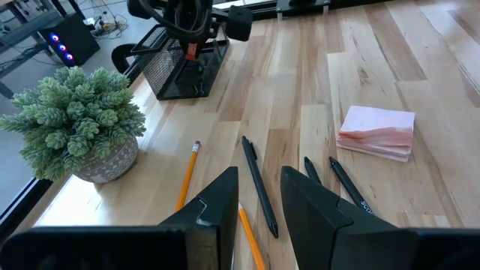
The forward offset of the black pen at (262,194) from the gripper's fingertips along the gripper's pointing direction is 0.135 m.
